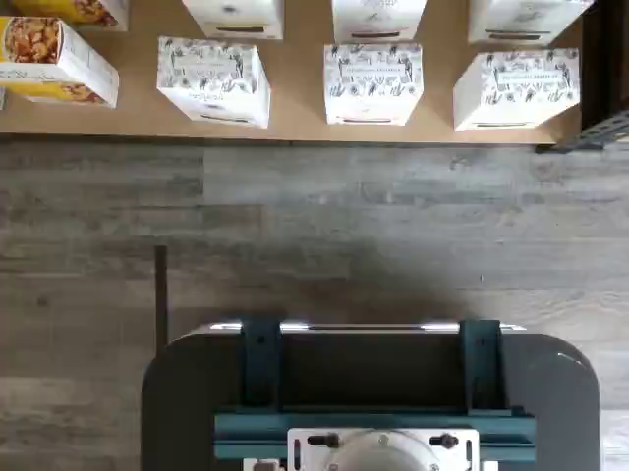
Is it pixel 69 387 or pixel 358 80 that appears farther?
pixel 69 387

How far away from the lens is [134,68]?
926 mm

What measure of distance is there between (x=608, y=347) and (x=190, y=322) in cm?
68.7

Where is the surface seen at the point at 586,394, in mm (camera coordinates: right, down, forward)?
(281, 159, 637)

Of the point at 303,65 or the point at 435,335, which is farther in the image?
the point at 303,65

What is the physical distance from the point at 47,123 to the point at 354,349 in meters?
0.62

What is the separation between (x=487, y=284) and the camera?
0.98 m

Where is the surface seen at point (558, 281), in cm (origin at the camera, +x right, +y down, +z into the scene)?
(38.6, 5.7, 97.5)

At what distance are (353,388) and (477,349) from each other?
0.454 feet

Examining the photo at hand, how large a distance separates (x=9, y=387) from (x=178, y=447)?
50.6 centimetres

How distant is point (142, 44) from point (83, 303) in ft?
1.42

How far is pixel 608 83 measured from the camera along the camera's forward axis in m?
0.90

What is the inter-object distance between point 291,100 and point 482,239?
0.38 m

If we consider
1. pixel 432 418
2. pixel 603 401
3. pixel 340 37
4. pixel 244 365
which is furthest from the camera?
pixel 603 401

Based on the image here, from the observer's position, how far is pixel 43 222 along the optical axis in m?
1.00

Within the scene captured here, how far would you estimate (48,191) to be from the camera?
997 millimetres

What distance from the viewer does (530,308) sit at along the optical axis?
0.97m

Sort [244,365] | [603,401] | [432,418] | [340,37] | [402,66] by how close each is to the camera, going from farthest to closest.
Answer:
1. [603,401]
2. [340,37]
3. [402,66]
4. [244,365]
5. [432,418]

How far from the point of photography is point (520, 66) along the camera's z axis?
72.7 cm

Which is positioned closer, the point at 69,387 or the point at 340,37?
the point at 340,37

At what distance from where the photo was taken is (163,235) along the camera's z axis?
992 millimetres

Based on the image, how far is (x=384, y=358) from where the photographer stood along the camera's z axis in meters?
0.65

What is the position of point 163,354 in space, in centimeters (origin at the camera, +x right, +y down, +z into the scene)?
(-17.6, 12.0, 65.7)
